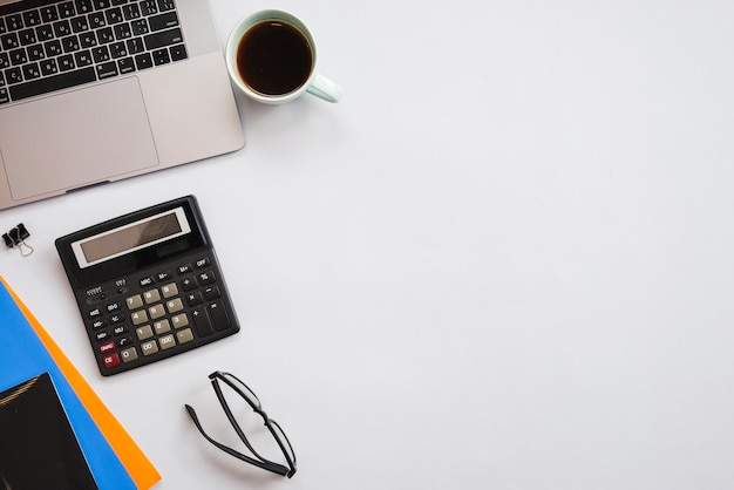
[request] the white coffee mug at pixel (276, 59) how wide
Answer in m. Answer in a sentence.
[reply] To grasp the white coffee mug at pixel (276, 59), the gripper must open about 0.092 m.
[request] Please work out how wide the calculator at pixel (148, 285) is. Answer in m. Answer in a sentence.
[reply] The real width of the calculator at pixel (148, 285) is roughly 0.180 m.
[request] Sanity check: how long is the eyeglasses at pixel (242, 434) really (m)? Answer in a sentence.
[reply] The real-world length of the eyeglasses at pixel (242, 434) comes to approximately 0.137 m.
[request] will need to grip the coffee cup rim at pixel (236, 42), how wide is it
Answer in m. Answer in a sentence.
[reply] The breadth of the coffee cup rim at pixel (236, 42) is about 0.092 m.
